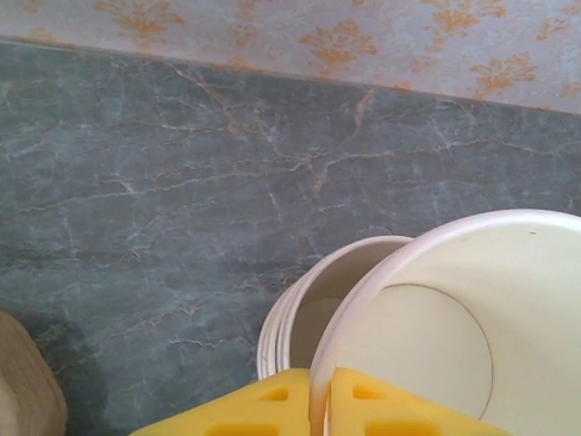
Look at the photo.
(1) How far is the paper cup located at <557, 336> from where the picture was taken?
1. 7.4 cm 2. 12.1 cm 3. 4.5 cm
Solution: 2
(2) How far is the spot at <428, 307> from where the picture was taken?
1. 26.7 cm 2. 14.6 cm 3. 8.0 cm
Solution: 2
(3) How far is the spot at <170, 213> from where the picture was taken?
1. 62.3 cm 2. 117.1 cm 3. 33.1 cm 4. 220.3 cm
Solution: 3
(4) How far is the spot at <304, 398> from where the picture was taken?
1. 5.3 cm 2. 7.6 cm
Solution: 2
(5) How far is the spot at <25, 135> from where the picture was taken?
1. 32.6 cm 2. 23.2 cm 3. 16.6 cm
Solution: 1
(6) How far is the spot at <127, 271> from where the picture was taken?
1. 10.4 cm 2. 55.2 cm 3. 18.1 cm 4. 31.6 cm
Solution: 4
